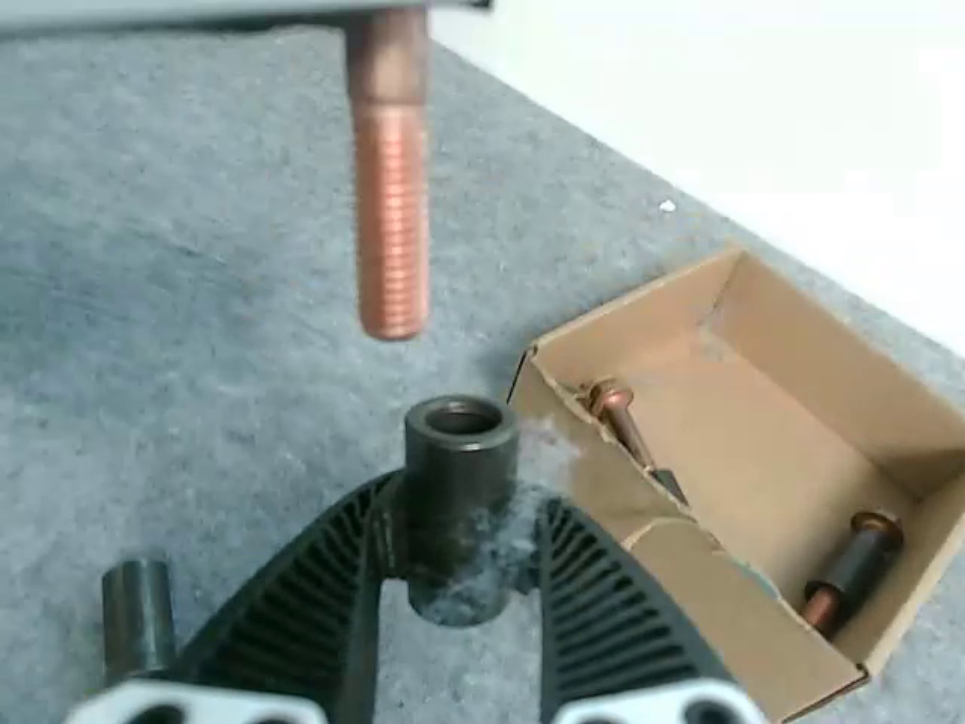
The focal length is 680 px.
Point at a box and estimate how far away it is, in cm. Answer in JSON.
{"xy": [786, 426], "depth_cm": 33.9}
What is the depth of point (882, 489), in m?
0.325
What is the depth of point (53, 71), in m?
0.392
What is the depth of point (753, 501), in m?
0.300
